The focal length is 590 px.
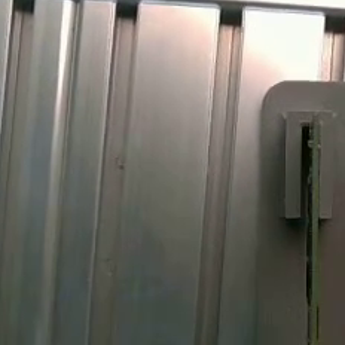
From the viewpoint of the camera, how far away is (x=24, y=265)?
23.4 centimetres

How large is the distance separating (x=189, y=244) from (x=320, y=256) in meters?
0.049

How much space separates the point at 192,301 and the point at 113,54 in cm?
9.9

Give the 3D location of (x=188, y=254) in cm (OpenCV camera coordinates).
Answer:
(0.6, 3.1, 22.1)

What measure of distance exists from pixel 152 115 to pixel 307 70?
61 mm

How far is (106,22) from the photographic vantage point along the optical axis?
0.233 meters

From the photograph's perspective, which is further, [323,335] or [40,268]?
[40,268]

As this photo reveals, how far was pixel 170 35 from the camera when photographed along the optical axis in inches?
8.99

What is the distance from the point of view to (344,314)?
0.657 ft

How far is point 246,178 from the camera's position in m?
0.218

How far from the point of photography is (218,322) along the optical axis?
217 mm

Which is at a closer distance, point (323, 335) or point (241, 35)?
point (323, 335)

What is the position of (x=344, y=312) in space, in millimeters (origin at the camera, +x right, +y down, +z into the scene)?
(61, 50, 200)

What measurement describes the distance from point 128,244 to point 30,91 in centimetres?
7.0

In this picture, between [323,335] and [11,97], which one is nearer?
[323,335]

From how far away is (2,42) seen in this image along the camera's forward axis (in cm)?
24.0

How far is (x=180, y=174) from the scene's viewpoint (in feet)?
0.735

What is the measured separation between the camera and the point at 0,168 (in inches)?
9.35

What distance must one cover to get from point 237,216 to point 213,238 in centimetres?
1.2

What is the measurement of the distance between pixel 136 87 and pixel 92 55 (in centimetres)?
2.1

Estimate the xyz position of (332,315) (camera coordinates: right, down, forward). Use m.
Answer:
(0.057, 0.051, 0.201)
